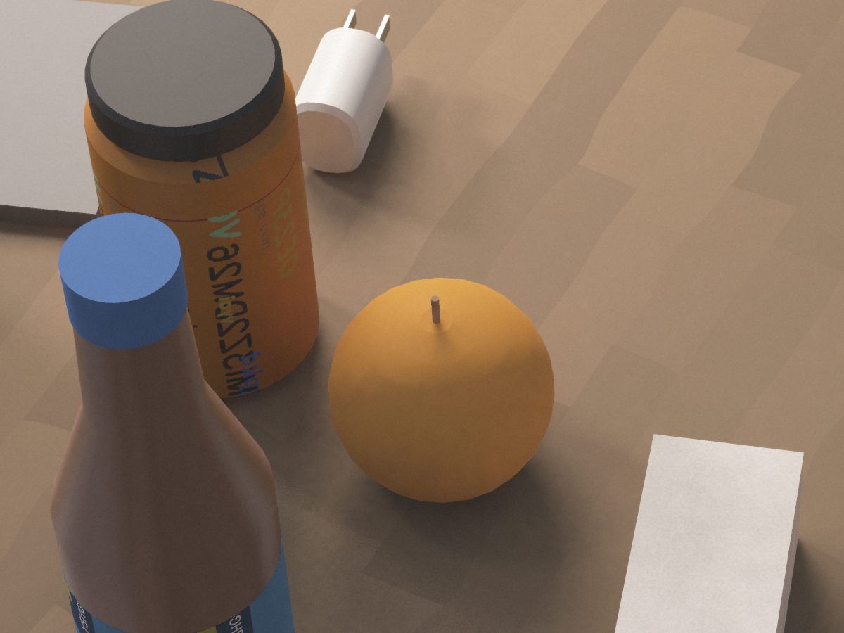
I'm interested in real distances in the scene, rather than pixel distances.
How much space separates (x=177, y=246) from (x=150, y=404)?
0.143 ft

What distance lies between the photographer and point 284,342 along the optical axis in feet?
3.334

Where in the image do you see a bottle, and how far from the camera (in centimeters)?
[157, 456], 78.9 centimeters

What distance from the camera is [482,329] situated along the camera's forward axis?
37.75 inches

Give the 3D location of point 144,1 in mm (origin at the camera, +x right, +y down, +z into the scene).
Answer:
(-104, -118, 1162)

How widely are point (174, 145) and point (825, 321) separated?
0.785ft

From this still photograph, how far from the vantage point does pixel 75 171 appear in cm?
109.3

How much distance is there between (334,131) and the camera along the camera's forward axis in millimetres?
1078

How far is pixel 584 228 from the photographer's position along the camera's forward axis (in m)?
1.073

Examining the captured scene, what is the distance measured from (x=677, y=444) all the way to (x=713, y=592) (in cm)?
5.7

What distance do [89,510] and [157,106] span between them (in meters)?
0.179

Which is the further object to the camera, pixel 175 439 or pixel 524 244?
pixel 524 244

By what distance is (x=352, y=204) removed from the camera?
1.087m

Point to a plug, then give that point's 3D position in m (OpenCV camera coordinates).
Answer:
(343, 96), at (-0.027, -0.076, 1.076)

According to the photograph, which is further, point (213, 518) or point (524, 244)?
point (524, 244)

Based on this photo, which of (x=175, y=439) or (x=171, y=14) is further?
(x=171, y=14)

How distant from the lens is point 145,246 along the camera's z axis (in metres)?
0.760

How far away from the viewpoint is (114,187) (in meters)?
0.961

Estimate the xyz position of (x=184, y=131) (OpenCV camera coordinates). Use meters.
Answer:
(-0.072, -0.056, 0.935)
